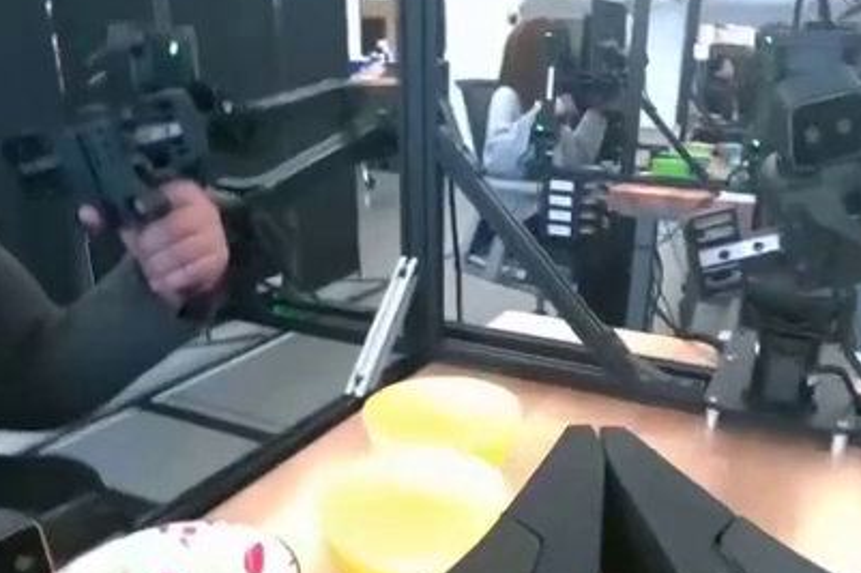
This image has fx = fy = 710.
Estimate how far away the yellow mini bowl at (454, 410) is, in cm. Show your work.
Physical size ≈ 13.0 cm
Edge pixels: (366, 403), (519, 428)
Apparent size = √((519 − 366)² + (428 − 403)²) = 155 px
Distance = focal length × physical size / apparent size = 710 × 13.0 / 155 = 59.5 cm
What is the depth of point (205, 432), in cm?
245.6
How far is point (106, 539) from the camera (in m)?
0.471
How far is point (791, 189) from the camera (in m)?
0.427
